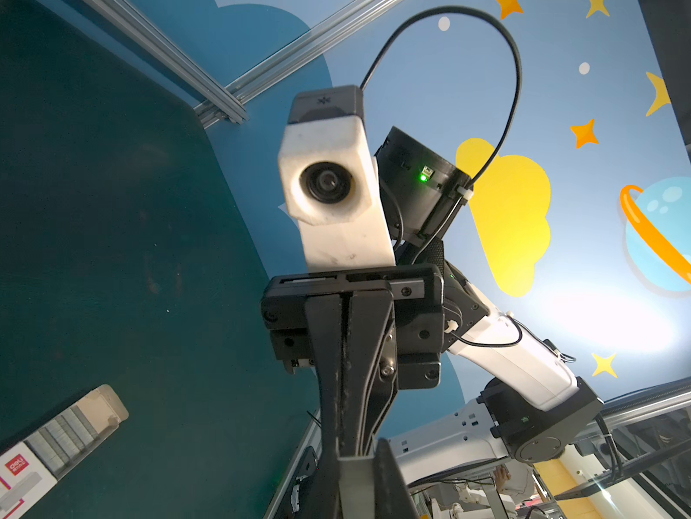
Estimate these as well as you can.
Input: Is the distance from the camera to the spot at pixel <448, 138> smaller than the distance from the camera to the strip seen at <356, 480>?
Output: nope
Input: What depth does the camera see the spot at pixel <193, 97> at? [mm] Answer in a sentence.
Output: The distance from the camera to the spot at pixel <193, 97> is 643 millimetres.
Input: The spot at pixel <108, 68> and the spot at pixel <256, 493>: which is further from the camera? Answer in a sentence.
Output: For the spot at pixel <108, 68> versus the spot at pixel <256, 493>, the deeper object is the spot at pixel <108, 68>.
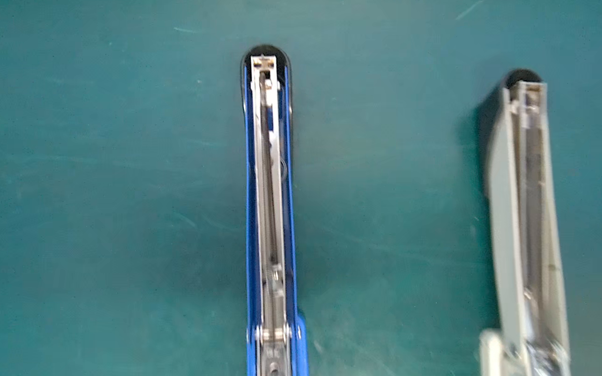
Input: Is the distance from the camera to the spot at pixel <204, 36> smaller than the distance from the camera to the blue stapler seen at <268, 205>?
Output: nope
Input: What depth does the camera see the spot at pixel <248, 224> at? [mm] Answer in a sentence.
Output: The distance from the camera to the spot at pixel <248, 224> is 173 millimetres.
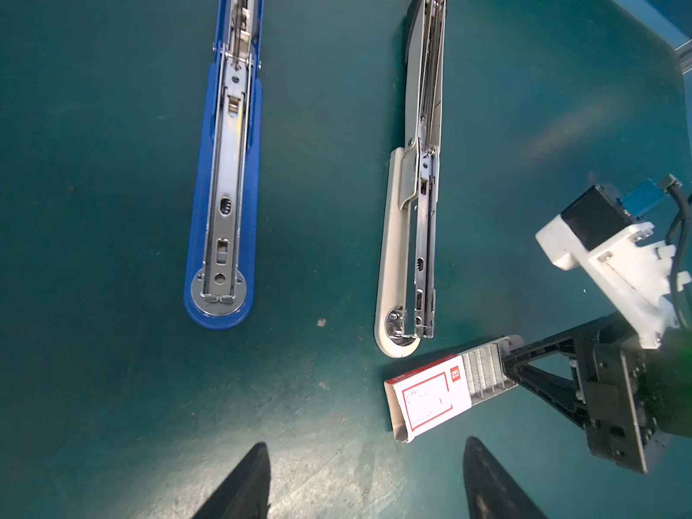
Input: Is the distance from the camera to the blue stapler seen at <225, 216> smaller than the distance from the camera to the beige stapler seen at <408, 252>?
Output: yep
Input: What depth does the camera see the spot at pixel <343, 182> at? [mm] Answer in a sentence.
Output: The distance from the camera to the spot at pixel <343, 182> is 217 millimetres.
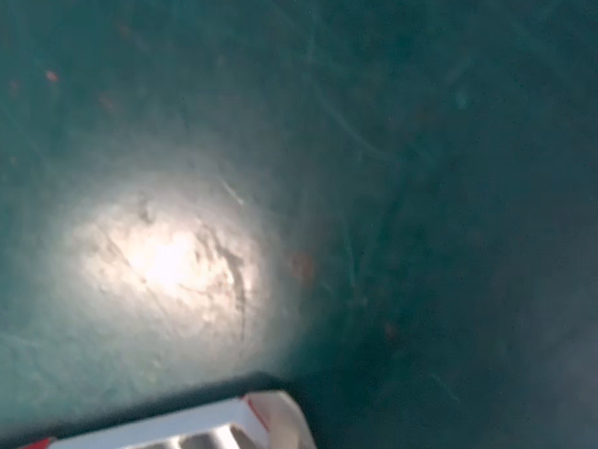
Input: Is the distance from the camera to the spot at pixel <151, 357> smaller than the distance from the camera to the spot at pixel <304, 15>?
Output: nope
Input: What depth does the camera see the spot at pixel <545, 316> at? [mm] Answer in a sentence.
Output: The distance from the camera to the spot at pixel <545, 316> is 75 millimetres.
